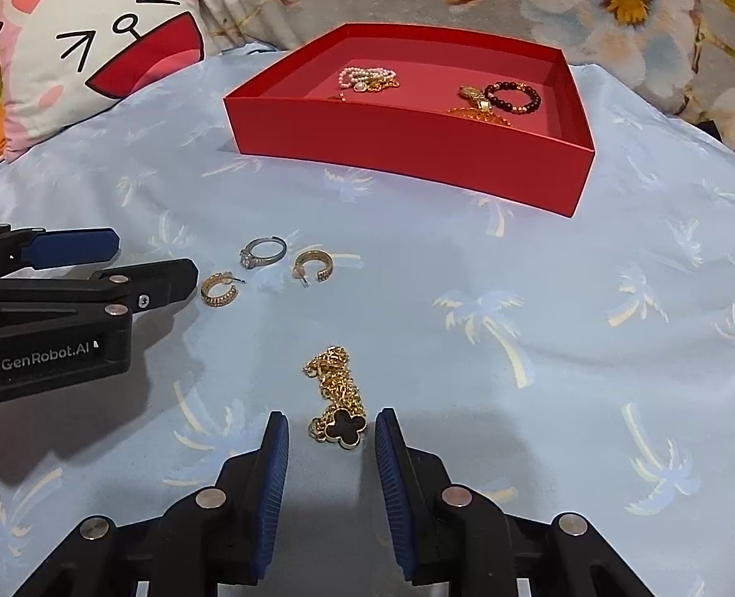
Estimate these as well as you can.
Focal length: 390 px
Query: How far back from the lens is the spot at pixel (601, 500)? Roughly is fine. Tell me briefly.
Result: Depth: 105 mm.
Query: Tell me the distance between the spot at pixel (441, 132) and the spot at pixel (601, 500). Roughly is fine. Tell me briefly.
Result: My estimate is 197 mm.
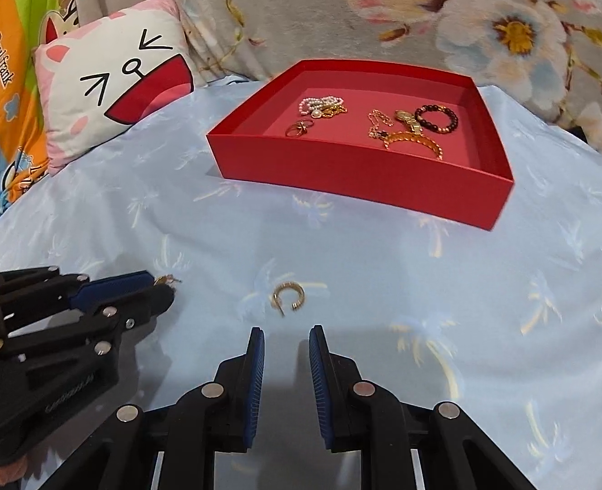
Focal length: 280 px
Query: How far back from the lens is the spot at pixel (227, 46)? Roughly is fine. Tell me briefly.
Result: Depth: 467 mm.
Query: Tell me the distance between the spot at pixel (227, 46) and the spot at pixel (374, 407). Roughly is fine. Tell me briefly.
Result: My estimate is 636 mm.
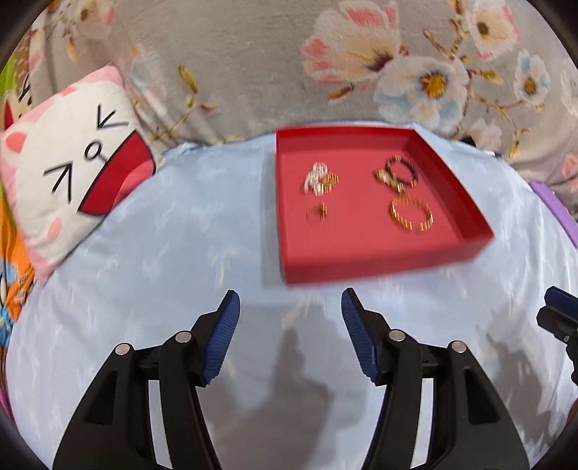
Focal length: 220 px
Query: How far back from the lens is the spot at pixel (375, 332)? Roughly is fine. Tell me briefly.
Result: Depth: 78 mm.
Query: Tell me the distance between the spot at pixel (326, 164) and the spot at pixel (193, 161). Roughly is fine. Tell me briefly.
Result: My estimate is 237 mm.
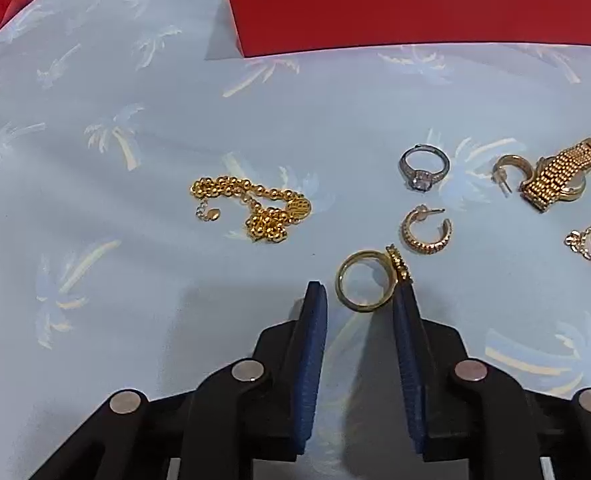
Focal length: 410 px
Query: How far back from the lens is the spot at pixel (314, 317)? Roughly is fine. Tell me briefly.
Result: Depth: 105 mm.
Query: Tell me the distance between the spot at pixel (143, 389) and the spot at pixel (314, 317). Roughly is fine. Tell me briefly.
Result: My estimate is 66 mm.
